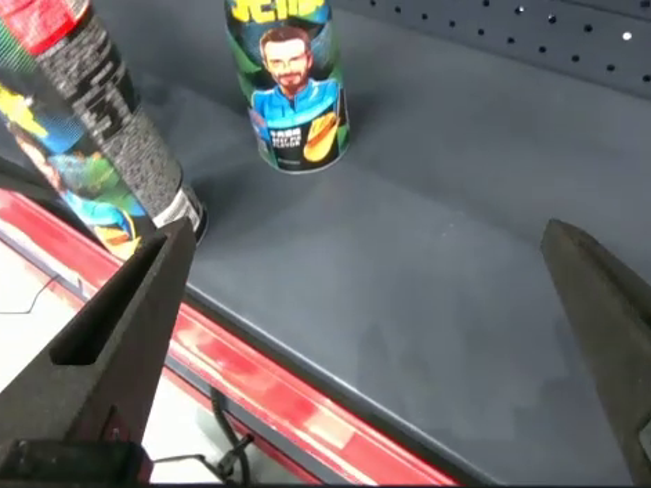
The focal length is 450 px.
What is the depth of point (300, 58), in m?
0.241
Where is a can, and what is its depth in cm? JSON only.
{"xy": [282, 39], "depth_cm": 23.2}
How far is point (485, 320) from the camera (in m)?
0.226
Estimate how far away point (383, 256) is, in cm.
25.0
